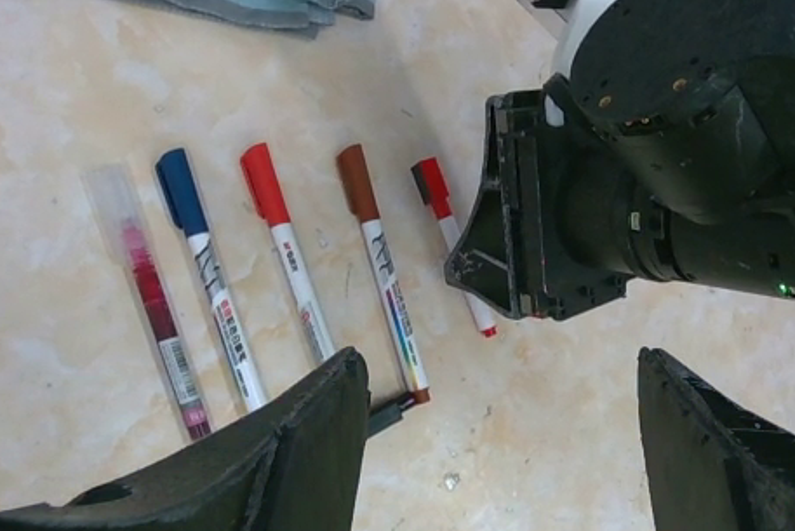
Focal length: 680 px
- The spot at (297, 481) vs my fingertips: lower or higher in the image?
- The spot at (297, 481) is lower in the image.
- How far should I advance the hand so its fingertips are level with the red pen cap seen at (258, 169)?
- About 0.173 m along the axis.
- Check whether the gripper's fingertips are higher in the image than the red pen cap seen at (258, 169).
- No.
